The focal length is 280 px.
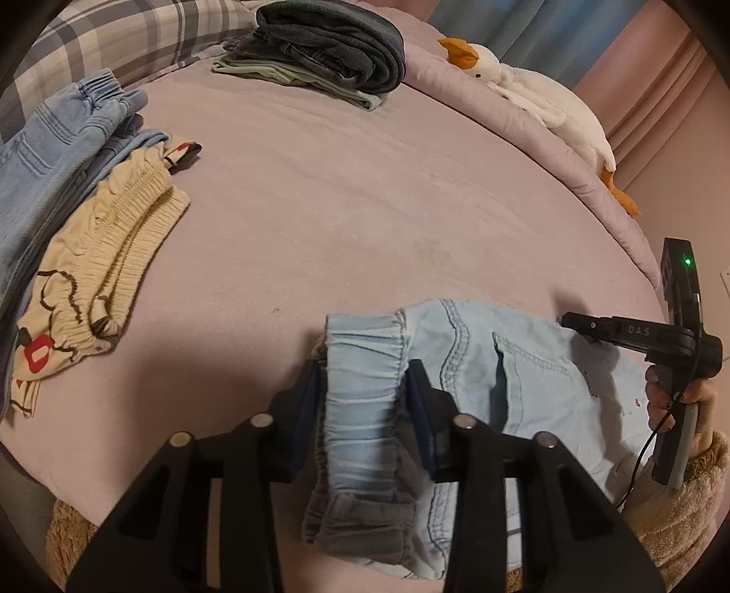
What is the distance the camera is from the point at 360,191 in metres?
0.206

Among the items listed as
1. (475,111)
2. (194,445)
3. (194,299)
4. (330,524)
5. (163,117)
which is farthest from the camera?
(475,111)

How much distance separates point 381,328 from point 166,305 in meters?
0.107

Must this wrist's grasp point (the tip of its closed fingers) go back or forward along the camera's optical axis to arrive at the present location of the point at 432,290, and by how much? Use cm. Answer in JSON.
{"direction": "forward", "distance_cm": 5.3}

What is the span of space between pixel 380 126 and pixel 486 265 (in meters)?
0.202

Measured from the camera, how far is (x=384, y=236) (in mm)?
191

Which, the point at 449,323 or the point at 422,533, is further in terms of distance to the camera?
the point at 449,323

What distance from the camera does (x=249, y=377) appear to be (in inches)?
4.63

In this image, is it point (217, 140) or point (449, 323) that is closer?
point (449, 323)

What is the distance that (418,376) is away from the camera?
0.101 m

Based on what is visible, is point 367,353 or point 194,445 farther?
point 367,353

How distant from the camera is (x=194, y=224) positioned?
142 millimetres

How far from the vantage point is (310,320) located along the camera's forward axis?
142 millimetres

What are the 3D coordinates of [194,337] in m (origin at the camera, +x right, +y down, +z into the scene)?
(-0.082, 0.019, 0.115)

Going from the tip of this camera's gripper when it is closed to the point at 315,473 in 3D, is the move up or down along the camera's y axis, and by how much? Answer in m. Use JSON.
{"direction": "down", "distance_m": 0.043}

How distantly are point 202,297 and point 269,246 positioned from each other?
4.9cm

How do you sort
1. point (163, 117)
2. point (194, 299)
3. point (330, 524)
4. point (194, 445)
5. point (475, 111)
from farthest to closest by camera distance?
point (475, 111) → point (163, 117) → point (194, 299) → point (330, 524) → point (194, 445)

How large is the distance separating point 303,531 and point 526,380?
149 mm

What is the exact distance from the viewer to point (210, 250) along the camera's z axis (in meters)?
0.139

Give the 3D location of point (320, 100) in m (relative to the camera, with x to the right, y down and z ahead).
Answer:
(-0.055, -0.237, 0.271)

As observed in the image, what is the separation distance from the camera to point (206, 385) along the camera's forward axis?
10.8 centimetres

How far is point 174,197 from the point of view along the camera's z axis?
0.136 m

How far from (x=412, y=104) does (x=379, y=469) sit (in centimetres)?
48.3

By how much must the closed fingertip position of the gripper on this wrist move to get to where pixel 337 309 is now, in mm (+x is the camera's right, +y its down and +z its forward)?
(-15, -29, 21)

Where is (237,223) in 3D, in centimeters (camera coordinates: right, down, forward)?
(-7.7, -4.5, 15.3)

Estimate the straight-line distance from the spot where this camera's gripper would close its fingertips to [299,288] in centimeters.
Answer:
5.7

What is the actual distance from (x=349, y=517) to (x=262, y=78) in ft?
1.409
